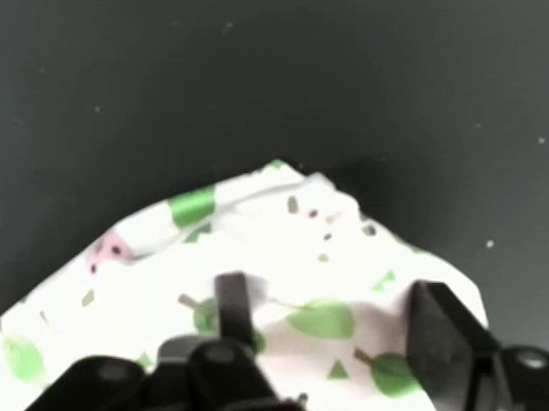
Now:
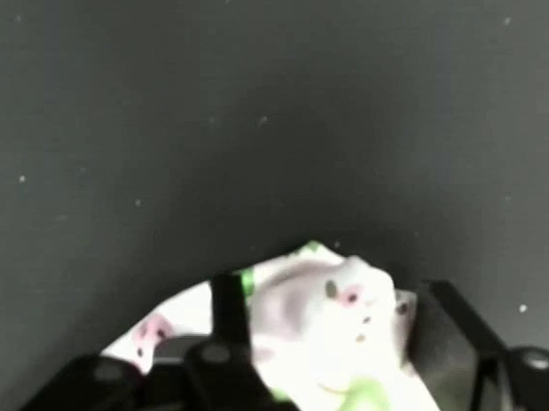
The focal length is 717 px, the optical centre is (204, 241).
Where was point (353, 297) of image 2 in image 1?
[313, 212]
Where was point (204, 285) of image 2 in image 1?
[164, 204]
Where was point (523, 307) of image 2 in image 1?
[490, 242]
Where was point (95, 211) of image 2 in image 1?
[53, 117]
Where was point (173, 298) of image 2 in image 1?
[132, 215]
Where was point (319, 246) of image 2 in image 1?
[283, 165]
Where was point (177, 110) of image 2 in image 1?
[139, 11]
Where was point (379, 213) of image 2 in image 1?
[346, 133]
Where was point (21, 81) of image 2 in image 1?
out of view
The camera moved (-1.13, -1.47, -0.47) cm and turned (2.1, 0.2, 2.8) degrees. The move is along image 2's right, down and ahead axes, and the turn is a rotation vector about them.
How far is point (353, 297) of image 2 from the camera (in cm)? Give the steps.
In image 1: (313, 212)
Lens distortion: small
Corrected for the turn = (313, 212) rotated by (-2.1, -0.2, -2.8) degrees = (309, 233)
Disparity in y = 233 - 297 = -64 px
Pixels from centre = 233 - 241 = -8 px
Depth = (focal length × move down - pixels from centre × move ahead) / disparity = (717 × (-1.47) - (-8) × (-0.47)) / (-64) = (-1053.99 - 3.76) / (-64) = -1057.75 / (-64) = 16.5 cm
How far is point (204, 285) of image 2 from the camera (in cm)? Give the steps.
In image 1: (164, 204)
Lens distortion: small
Corrected for the turn = (164, 204) rotated by (-2.1, -0.2, -2.8) degrees = (160, 232)
Disparity in y = 232 - 285 = -53 px
Pixels from centre = 232 - 241 = -9 px
Depth = (focal length × move down - pixels from centre × move ahead) / disparity = (717 × (-1.47) - (-9) × (-0.47)) / (-53) = (-1053.99 - 4.23) / (-53) = -1058.22 / (-53) = 20.0 cm
